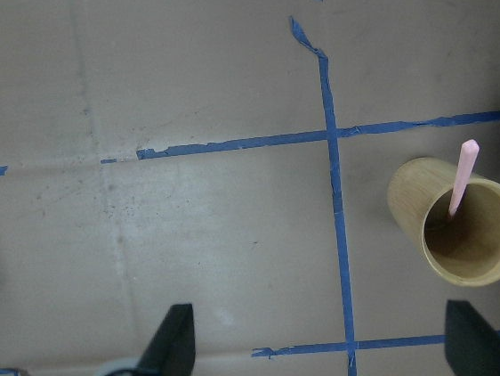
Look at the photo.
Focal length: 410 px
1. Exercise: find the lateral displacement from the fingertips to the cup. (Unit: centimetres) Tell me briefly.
From here, 14.9 cm right.
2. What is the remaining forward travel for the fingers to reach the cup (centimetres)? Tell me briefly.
19.2 cm ahead.
